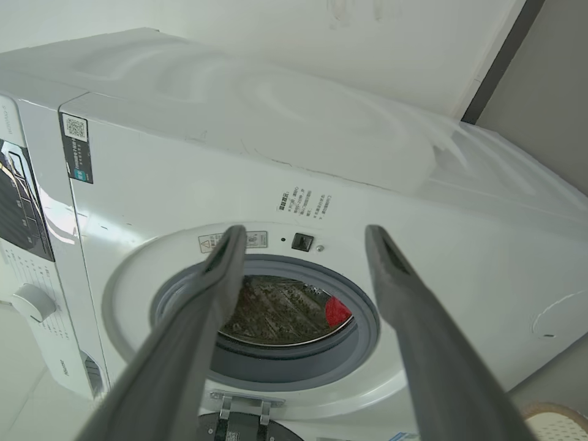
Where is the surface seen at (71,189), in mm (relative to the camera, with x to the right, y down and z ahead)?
(-220, -31, 298)

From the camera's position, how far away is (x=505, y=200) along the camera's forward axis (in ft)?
1.150

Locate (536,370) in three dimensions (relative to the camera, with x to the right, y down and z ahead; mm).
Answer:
(405, 251, 481)

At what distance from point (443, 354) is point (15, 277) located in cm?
53.1

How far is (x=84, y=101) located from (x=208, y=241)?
180 mm

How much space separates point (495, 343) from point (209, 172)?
1.507 feet

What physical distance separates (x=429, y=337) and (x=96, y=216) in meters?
0.345

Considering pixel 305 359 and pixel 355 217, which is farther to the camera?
pixel 305 359

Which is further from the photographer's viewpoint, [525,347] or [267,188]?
[525,347]

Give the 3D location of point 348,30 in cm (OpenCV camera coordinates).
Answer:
(13.0, -45.2, 69.9)

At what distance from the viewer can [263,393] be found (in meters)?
0.575

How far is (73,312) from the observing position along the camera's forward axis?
0.420 m

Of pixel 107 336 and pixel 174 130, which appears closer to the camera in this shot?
pixel 174 130

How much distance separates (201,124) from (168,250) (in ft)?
0.513

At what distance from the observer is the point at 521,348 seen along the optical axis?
1.436 feet

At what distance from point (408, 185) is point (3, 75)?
1.319 ft

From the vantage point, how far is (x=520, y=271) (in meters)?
0.342

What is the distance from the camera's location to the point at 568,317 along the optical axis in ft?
1.292

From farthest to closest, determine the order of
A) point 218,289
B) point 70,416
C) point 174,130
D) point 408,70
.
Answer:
point 70,416 > point 408,70 > point 174,130 > point 218,289

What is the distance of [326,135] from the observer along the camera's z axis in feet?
1.195

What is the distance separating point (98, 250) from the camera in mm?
344

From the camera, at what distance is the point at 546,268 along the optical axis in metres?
0.340

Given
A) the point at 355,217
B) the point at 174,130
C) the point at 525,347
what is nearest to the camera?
the point at 174,130
